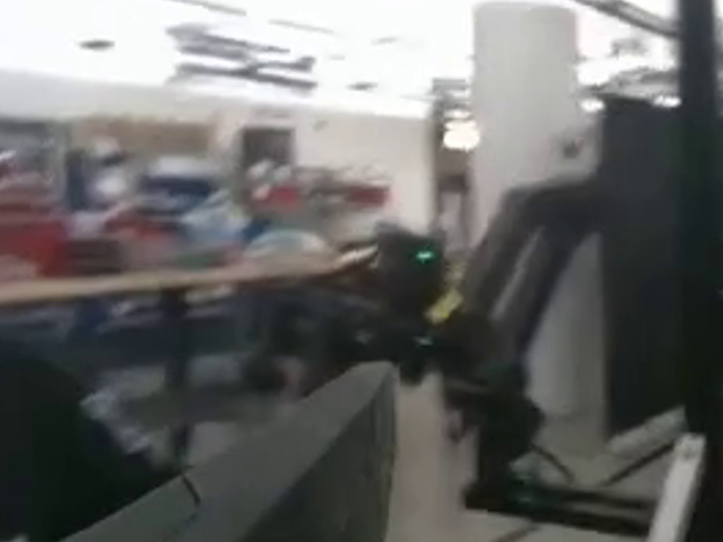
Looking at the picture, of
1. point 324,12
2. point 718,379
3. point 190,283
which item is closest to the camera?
point 718,379

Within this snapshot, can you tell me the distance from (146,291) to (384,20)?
159.9 cm

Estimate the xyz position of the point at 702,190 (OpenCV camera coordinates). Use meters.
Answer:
(0.306, -0.072, 0.758)

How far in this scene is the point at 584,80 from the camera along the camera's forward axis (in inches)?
164.39

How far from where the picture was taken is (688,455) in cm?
76.8

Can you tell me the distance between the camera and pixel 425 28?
411.3cm

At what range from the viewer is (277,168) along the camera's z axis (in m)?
4.004

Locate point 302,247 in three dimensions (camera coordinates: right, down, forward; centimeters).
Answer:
(-23.5, -10.3, 398.9)

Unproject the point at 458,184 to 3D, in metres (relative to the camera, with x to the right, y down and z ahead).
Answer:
(0.480, -0.417, 4.289)

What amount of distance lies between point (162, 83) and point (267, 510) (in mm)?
3918

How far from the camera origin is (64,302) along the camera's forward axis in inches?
128.41

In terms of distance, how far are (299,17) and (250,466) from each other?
4.006 meters

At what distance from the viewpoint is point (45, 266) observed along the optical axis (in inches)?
128.40

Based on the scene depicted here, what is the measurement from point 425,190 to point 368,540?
422.0 cm

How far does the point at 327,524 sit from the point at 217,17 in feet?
12.929

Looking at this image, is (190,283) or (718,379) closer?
(718,379)

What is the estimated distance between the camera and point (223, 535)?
0.068m

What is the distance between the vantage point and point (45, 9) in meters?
3.610

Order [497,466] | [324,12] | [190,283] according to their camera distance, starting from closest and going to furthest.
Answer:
1. [497,466]
2. [190,283]
3. [324,12]

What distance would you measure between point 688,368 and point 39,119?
3.300 m

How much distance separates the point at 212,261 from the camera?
11.990ft

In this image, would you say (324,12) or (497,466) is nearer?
(497,466)
